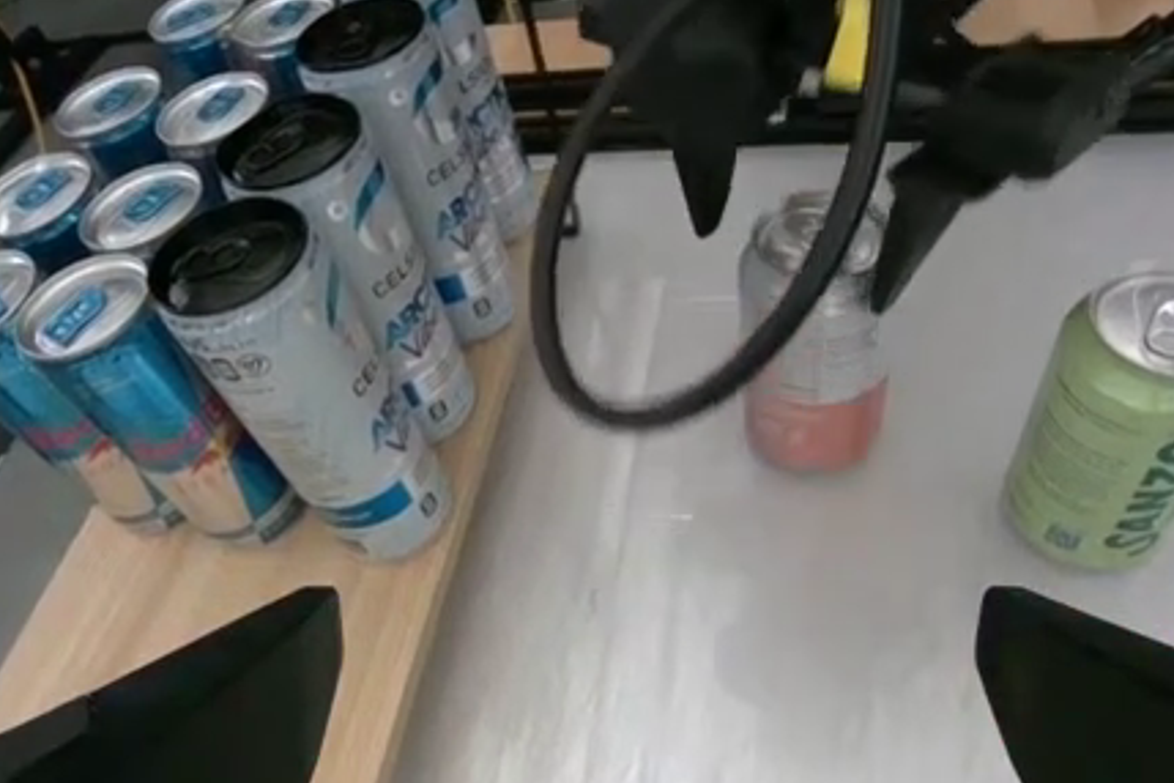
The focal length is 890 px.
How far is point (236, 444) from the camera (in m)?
0.359
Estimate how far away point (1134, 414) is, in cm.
28.9
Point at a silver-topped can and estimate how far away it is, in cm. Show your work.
Location: (108, 113)
Edge pixels: (70, 139), (160, 107)
Apparent span = sqrt((160 - 70)^2 + (139 - 107)^2) = 96 px
Real span ≈ 4.2 cm
Distance = focal length * real span / apparent span = 890 * 4.2 / 96 = 38.9 cm
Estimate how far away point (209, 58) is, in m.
0.424
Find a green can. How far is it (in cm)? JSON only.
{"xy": [1158, 368], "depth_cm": 28.0}
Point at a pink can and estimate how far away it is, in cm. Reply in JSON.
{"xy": [814, 401], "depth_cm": 37.6}
